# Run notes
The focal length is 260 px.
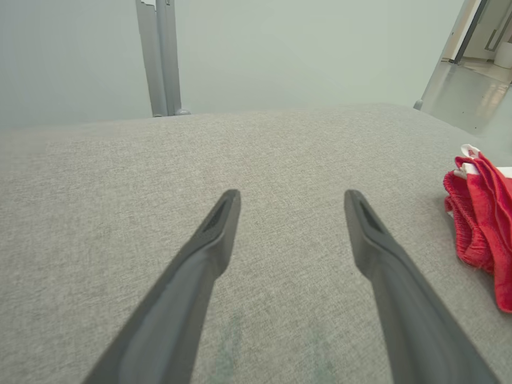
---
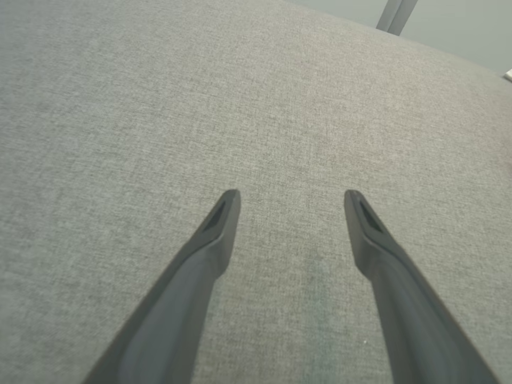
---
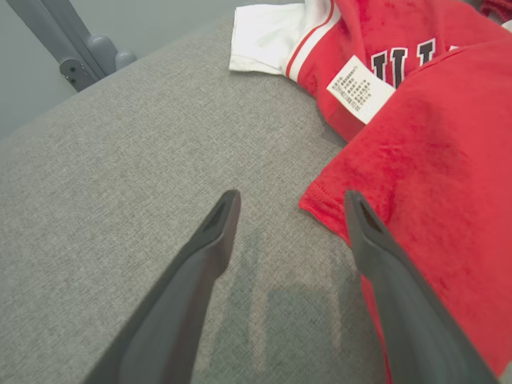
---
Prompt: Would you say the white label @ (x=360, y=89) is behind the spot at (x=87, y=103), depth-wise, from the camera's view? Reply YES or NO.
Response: NO

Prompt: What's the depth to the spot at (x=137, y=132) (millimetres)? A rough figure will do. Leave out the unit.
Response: 200

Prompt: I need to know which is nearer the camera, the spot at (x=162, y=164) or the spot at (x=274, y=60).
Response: spot at (x=162, y=164)

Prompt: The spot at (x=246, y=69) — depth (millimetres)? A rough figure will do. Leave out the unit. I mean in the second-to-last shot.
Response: 204

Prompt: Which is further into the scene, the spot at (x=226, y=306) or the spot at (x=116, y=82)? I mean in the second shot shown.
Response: spot at (x=116, y=82)

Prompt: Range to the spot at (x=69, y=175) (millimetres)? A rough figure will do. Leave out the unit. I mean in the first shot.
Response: 240

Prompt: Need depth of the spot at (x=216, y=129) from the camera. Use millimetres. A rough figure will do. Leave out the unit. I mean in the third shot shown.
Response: 193

